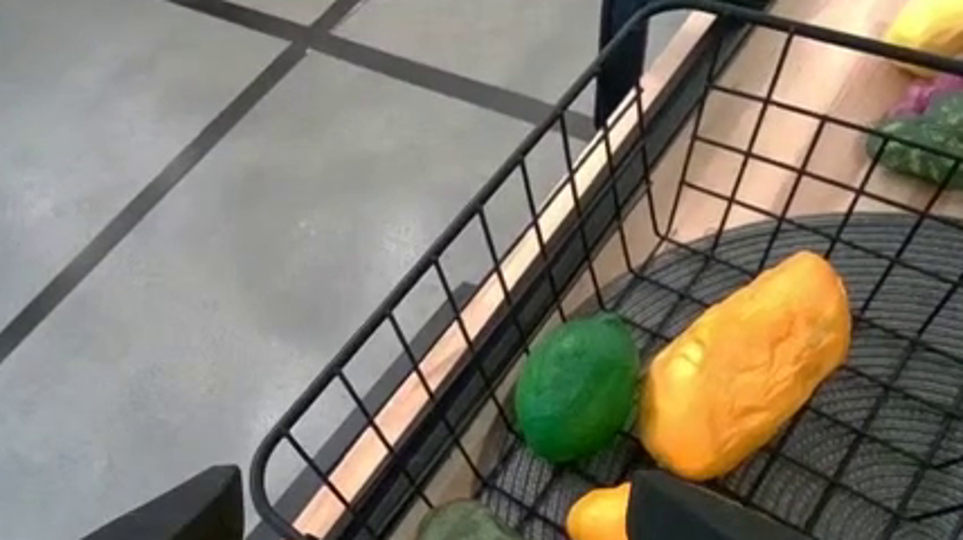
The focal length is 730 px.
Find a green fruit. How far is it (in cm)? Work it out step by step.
Position in the image: (583, 367)
Opposite edges: (558, 330), (598, 449)
Size in pixels = √((598 − 558)² + (449 − 330)²) = 126 px
Actual size ≈ 5.6 cm
Distance from the camera = focal length × actual size / size in pixels = 730 × 5.6 / 126 = 32.4 cm
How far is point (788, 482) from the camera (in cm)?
32.3
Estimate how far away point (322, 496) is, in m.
0.36
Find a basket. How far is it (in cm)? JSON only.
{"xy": [928, 469], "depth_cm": 31.2}
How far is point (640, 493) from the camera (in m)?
0.10
